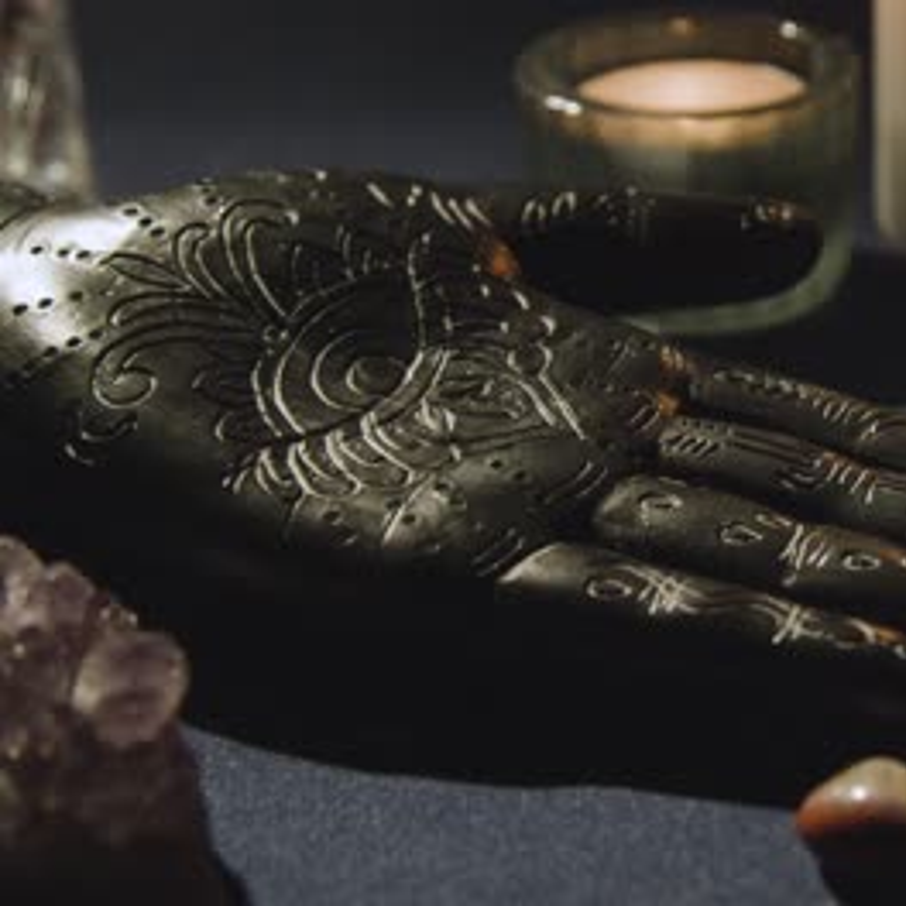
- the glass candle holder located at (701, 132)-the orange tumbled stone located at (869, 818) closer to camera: orange tumbled stone
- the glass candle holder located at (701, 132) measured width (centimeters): 6.5
